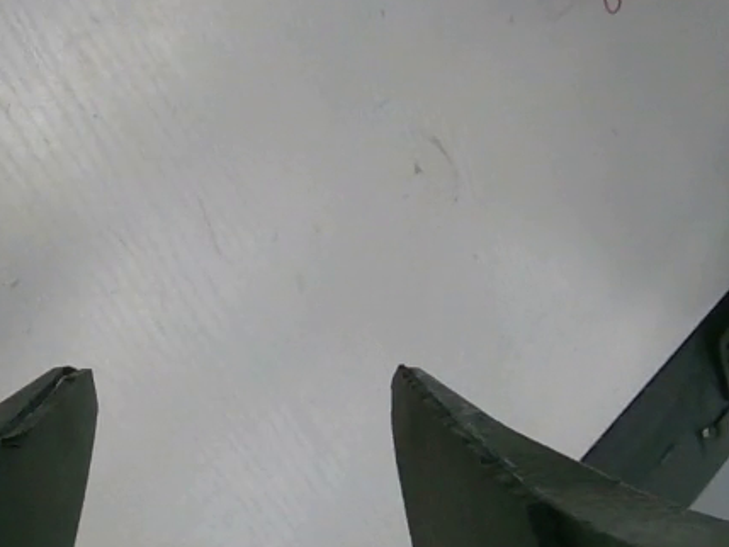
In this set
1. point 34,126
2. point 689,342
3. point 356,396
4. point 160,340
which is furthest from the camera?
point 689,342

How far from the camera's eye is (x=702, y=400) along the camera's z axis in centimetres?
54.9

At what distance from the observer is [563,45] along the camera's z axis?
0.385 m

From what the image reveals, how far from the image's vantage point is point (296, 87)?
0.294 metres

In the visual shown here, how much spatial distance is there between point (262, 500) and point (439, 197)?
16.1cm

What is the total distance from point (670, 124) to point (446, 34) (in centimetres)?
18.2

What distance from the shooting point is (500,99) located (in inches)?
14.40

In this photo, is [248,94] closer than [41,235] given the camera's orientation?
No

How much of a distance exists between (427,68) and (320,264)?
3.88 inches

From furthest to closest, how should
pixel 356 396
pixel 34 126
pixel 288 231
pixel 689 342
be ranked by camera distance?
pixel 689 342 > pixel 356 396 > pixel 288 231 > pixel 34 126

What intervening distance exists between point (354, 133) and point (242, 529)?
0.180 metres

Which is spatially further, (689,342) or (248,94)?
(689,342)

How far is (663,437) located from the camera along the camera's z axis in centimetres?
52.7

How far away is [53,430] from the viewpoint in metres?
0.111

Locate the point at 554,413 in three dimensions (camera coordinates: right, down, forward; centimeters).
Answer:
(10.7, 8.1, 44.4)

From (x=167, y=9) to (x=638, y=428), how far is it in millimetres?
400

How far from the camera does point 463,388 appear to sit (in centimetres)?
39.2

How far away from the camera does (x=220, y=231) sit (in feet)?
0.936

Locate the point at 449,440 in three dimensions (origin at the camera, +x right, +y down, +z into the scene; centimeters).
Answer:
(1.2, 2.4, 11.0)

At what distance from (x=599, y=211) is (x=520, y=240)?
0.204ft

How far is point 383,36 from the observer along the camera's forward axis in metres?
0.316

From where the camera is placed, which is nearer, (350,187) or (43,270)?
(43,270)

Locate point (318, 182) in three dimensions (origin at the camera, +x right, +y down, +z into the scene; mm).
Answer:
(-20, -38, 310)
